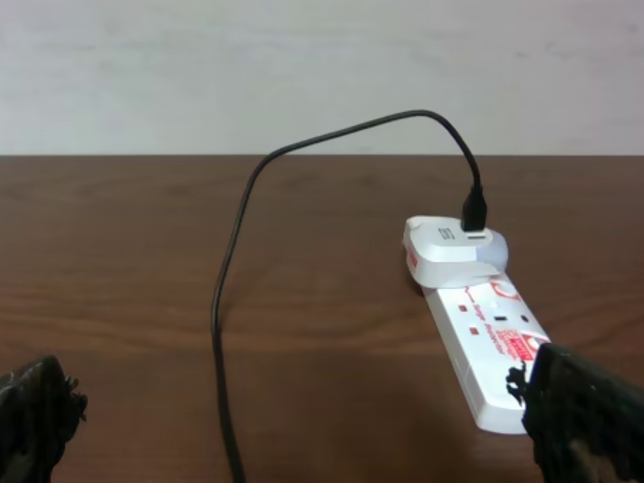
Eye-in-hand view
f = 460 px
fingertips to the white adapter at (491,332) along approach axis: 17.3 centimeters
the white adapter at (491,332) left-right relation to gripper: right
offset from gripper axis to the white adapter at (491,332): 13.3 centimeters right, then 11.7 centimeters down
